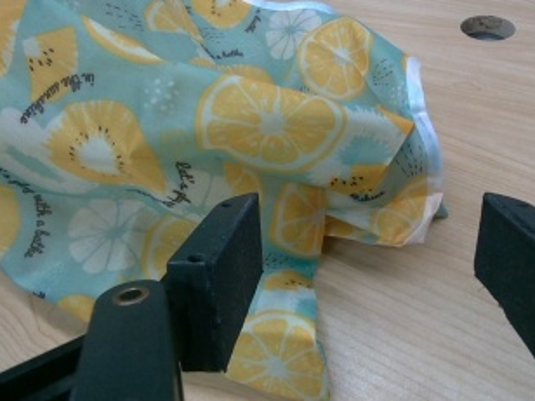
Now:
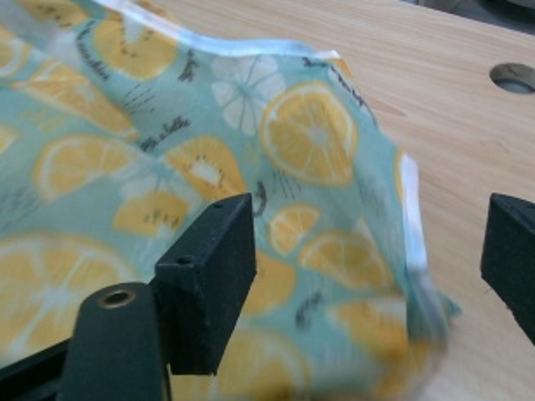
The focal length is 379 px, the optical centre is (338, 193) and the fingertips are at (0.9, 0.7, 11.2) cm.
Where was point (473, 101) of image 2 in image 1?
[445, 50]
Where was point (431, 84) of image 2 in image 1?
[406, 40]
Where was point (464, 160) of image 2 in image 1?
[439, 100]
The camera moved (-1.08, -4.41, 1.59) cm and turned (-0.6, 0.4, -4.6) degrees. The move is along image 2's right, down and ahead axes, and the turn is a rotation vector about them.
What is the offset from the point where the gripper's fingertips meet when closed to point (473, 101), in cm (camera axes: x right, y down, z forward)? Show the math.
In image 1: (445, 50)
Lens distortion: small
Without the rotation = (445, 50) rotated by (0.6, -0.4, 4.6) degrees = (454, 55)
Parallax in y = 55 - 101 = -46 px
Pixels from centre = 55 - 193 = -138 px
Depth = (focal length × move down - pixels from centre × move ahead) / parallax = (379 × (-4.41) - (-138) × 1.59) / (-46) = (-1671.39 - (-219.42)) / (-46) = -1451.97 / (-46) = 31.6 cm
Right of the camera = (x - centre x) × depth / focal length = (473 - 338) × 31.6 / 379 = 11.3 cm
Down from the camera = (y - centre y) × depth / focal length = (101 - 193) × 31.6 / 379 = -7.7 cm
Offset = (right, down, depth) - fingertips = (11.3, -7.7, 31.6) - (0.9, 0.7, 11.2) = (10.4, -8.4, 20.4) cm
Between the fingers? no
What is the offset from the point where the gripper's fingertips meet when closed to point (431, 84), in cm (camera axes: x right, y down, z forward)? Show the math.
In image 1: (406, 40)
Lens distortion: small
Without the rotation = (406, 40) rotated by (0.6, -0.4, 4.6) degrees = (416, 41)
Parallax in y = 41 - 84 = -43 px
Pixels from centre = 41 - 193 = -152 px
Depth = (focal length × move down - pixels from centre × move ahead) / parallax = (379 × (-4.41) - (-152) × 1.59) / (-43) = (-1671.39 - (-241.68)) / (-43) = -1429.71 / (-43) = 33.2 cm
Right of the camera ≈ 8.3 cm
Down from the camera ≈ -9.7 cm
Offset = (right, down, depth) - fingertips = (8.3, -9.7, 33.2) - (0.9, 0.7, 11.2) = (7.4, -10.4, 22.0) cm
Between the fingers? no
